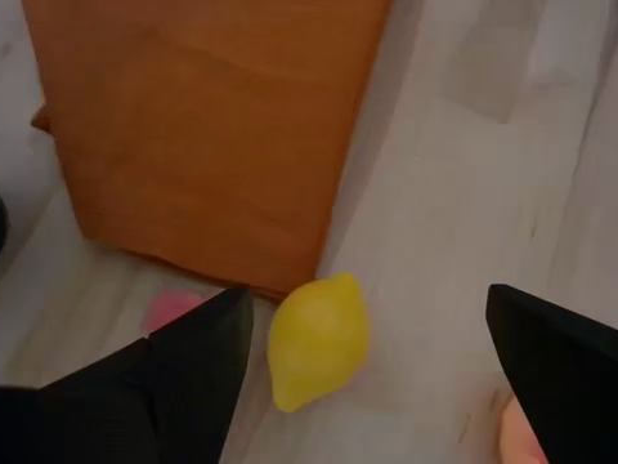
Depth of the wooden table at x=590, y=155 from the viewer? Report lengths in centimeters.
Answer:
24 cm
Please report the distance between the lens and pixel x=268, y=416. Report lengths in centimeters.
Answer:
19 cm
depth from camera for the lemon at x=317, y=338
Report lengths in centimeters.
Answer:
17 cm
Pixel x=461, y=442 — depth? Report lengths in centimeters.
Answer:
19 cm
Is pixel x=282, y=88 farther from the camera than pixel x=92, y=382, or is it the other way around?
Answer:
pixel x=282, y=88
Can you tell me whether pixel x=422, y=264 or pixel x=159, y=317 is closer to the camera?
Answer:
pixel x=159, y=317
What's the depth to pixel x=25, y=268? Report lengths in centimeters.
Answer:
21 cm
